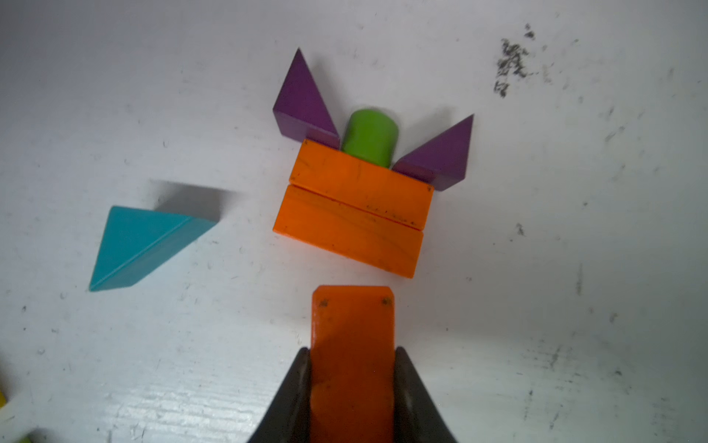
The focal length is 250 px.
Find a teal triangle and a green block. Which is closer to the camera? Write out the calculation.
Teal triangle: at (141, 245), depth ≈ 12.4 cm
Green block: at (369, 134), depth ≈ 16.0 cm
Compare the depths: 12.4 < 16.0
Closer to the camera: teal triangle
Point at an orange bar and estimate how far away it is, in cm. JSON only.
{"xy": [352, 326], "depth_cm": 8.5}
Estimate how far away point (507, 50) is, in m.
0.200
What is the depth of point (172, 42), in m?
0.171
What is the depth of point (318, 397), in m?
0.080
